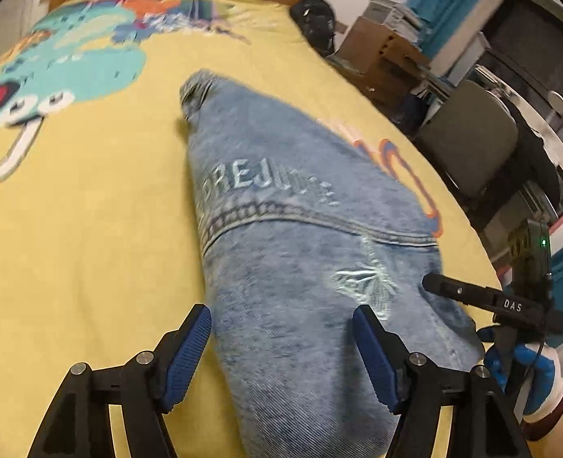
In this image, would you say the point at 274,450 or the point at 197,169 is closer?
the point at 274,450

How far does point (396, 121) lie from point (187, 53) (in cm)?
148.7

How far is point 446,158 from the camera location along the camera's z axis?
3.129 ft

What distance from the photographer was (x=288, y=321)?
12.1cm

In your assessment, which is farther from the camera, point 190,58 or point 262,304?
point 190,58

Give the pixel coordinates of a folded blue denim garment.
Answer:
[299, 277]

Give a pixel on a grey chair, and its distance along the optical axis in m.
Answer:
(476, 132), 0.768 m

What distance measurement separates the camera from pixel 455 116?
0.84m

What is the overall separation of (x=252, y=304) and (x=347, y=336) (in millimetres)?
54

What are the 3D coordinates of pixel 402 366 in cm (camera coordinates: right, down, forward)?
(4.2, 4.6, 6.9)

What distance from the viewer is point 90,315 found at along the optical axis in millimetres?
138

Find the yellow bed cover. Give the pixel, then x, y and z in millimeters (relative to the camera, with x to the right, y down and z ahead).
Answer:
(77, 253), at (-169, 17, 156)

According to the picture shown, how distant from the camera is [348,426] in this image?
0.292 ft

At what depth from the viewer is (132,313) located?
0.506 ft

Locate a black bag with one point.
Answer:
(315, 19)

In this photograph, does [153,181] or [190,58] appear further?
[190,58]

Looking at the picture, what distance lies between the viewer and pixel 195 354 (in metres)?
0.09

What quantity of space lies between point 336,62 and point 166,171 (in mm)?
1694

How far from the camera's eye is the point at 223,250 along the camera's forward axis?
5.91 inches

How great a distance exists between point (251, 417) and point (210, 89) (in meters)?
0.31

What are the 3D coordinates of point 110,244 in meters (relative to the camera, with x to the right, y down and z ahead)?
(-0.143, 0.010, 0.173)
